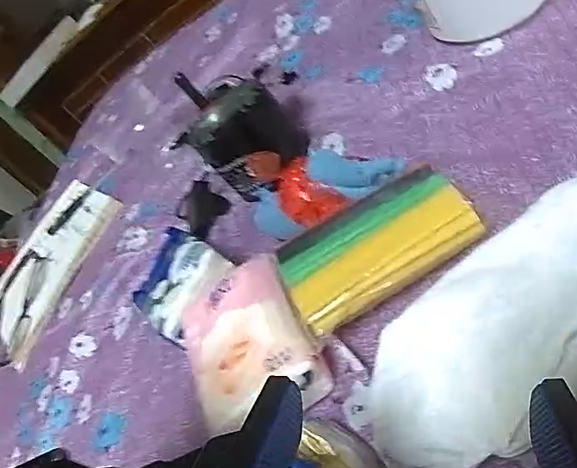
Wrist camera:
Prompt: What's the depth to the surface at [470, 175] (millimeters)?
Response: 225 mm

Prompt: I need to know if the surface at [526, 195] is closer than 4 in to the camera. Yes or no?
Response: No

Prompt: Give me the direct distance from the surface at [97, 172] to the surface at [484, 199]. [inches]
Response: 19.5 in

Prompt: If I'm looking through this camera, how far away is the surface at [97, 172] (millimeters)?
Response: 595 mm

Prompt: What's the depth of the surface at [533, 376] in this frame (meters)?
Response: 0.143 m

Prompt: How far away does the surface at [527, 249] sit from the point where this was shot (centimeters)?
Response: 16.6 cm

